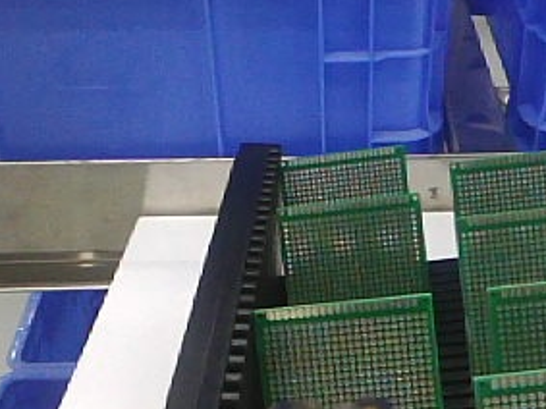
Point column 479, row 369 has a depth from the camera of 35.8 centimetres.
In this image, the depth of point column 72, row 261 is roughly 63.6 centimetres.
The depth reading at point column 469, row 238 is 35.9 centimetres.
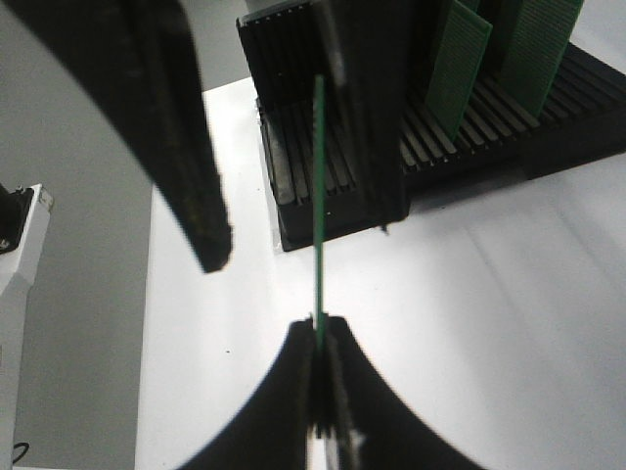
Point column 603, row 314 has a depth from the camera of 26.3 centimetres.
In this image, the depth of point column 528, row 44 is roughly 32.9 centimetres.
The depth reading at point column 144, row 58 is 9.3 centimetres.
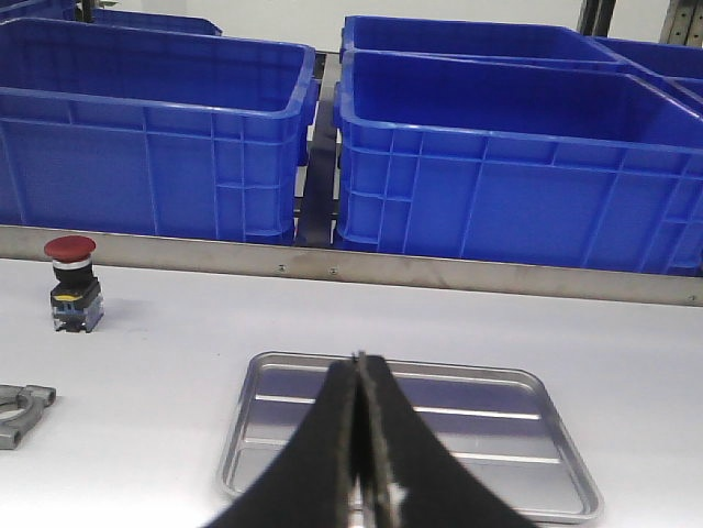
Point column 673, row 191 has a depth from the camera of 54.5 centimetres.
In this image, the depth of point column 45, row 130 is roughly 52.7 centimetres.
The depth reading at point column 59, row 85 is 79.9 centimetres.
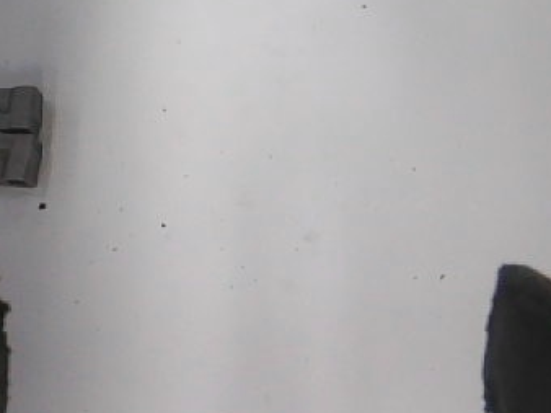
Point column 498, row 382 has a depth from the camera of 11.5 centimetres.
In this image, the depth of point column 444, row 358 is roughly 28.8 centimetres.
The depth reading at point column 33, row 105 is 31.1 centimetres.
